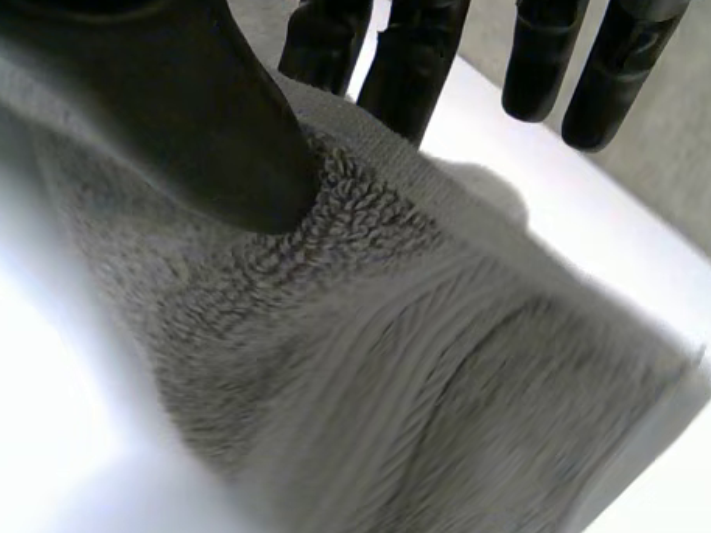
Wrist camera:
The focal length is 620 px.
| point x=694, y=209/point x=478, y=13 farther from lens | point x=478, y=13 |
